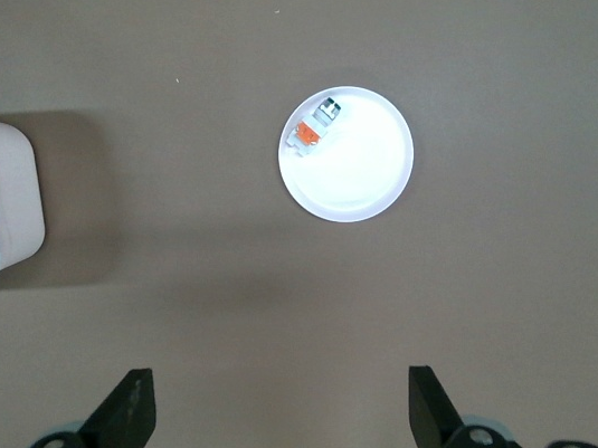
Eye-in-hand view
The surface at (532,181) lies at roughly 59.6cm from the camera.
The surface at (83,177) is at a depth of 63.4cm.
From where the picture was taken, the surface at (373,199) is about 61.1cm away.
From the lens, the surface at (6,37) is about 61.1cm away.
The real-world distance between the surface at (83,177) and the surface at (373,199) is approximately 42.2cm.
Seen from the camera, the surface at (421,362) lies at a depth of 64.5cm.
